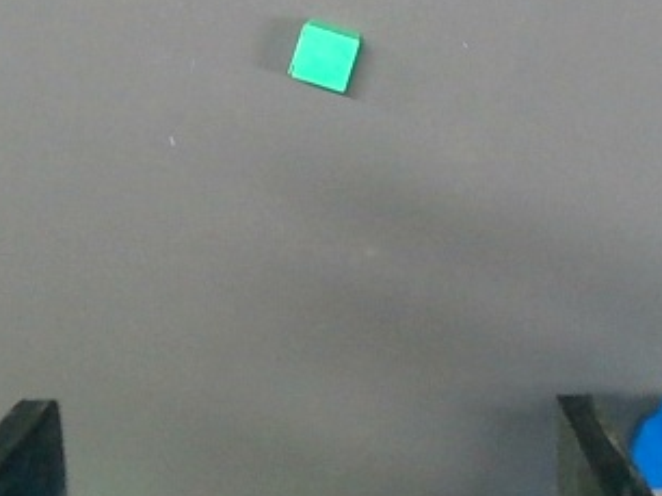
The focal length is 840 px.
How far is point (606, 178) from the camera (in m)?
0.586
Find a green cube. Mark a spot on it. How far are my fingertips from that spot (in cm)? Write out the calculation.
Where the fingertips would meet: pixel (311, 452), depth: about 16.4 cm
Green cube: pixel (325, 50), depth: about 55.1 cm
Ahead = object depth - fingertip depth = 55.1 - 16.4 = 38.7 cm
Right of the fingertips: about -1.5 cm
Down from the fingertips: about -11.7 cm
Total distance = sqrt(ahead^2 + right^2 + down^2) = sqrt(38.7^2 + (-1.5)^2 + (-11.7)^2) = 40.5 cm
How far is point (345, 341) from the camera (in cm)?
62.0
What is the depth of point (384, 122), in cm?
58.0
